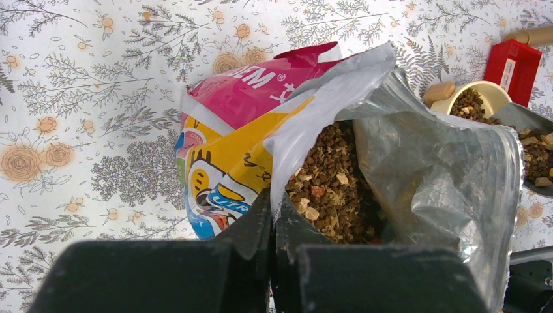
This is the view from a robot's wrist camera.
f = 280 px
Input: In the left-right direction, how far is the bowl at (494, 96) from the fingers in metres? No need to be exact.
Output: right by 0.33
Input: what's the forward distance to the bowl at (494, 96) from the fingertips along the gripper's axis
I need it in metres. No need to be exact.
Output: 0.26
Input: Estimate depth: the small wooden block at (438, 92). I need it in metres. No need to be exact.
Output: 0.41
